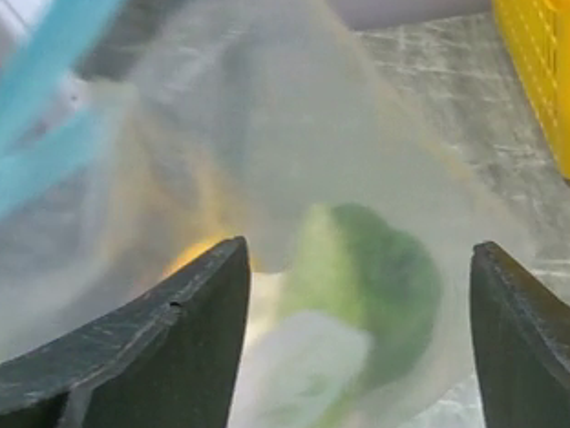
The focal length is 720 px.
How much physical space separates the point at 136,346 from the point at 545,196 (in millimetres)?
598

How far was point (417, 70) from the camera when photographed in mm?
775

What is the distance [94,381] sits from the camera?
3.20 inches

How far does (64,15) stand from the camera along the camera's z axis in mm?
157

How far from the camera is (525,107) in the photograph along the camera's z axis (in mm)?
705

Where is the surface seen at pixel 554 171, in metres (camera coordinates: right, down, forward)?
(0.252, -0.040, 0.646)

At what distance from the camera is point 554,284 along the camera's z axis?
57.6cm

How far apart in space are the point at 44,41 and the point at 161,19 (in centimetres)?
2.5

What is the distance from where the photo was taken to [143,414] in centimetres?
9.3

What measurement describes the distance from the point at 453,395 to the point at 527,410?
0.471 metres

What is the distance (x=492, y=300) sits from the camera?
121 millimetres

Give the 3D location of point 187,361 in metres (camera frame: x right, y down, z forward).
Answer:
(-0.014, 0.022, 0.111)

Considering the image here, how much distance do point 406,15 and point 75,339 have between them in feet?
2.644

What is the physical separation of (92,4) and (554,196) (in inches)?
21.77

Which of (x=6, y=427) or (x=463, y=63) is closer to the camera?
(x=6, y=427)

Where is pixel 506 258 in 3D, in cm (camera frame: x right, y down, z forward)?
(4.0, 0.8, 12.6)

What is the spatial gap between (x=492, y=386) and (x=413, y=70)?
0.689m

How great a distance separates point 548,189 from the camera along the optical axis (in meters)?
0.636

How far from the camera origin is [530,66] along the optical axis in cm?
63.1
